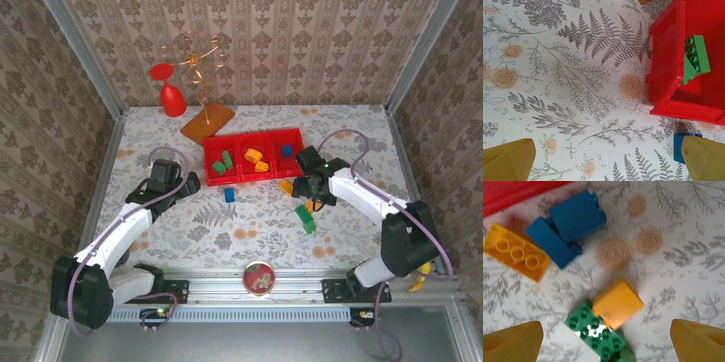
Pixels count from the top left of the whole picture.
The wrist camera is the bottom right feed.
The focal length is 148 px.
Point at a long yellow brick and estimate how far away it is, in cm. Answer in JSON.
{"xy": [515, 250], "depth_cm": 14.4}
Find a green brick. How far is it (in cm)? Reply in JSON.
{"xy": [596, 333], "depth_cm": 15.4}
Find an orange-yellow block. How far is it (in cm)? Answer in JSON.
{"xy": [617, 301], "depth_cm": 13.7}
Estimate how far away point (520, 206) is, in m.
0.154
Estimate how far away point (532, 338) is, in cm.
8.2
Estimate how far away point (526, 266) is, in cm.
14.6
